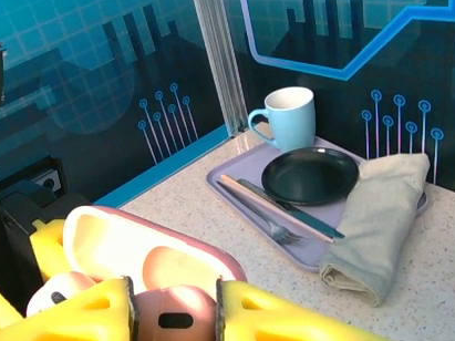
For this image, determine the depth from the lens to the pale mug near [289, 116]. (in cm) 73.3 cm
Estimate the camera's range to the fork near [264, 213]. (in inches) 26.4 in
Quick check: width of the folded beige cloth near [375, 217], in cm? 9.0 cm
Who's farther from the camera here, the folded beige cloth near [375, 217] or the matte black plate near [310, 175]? the matte black plate
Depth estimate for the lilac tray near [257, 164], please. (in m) 0.787 m
